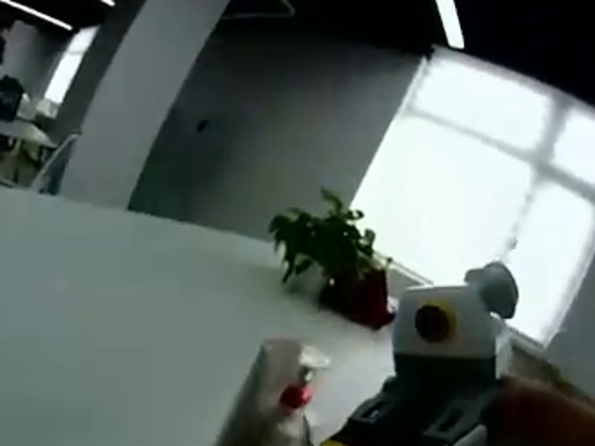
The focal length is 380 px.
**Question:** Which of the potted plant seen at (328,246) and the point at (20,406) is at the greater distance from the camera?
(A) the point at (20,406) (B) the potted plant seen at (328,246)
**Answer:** B

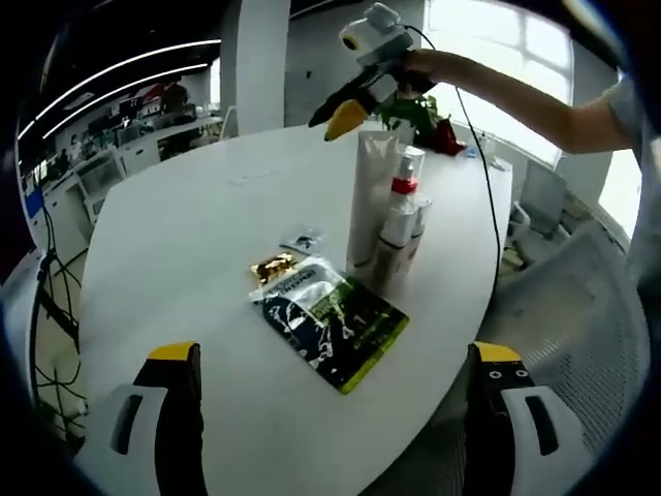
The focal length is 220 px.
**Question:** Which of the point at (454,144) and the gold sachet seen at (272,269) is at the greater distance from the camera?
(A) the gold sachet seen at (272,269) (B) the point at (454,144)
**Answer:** B

